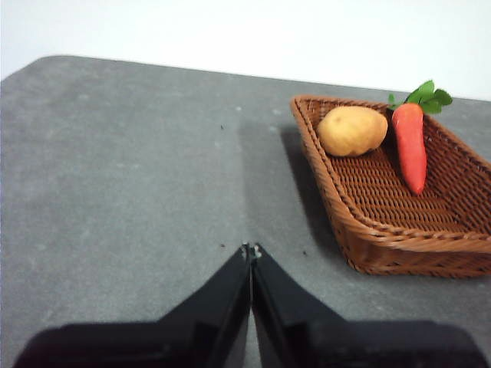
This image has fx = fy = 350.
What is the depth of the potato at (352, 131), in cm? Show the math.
Actual span ~ 6.2 cm
Edges: (352, 106), (352, 156)
Span in pixels = 156 - 106 = 50 px
Distance = focal length * actual span / span in pixels = 350 * 6.2 / 50 = 43.4 cm
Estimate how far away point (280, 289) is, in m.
0.093
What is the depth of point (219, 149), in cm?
44.8
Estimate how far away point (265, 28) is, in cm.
68.8
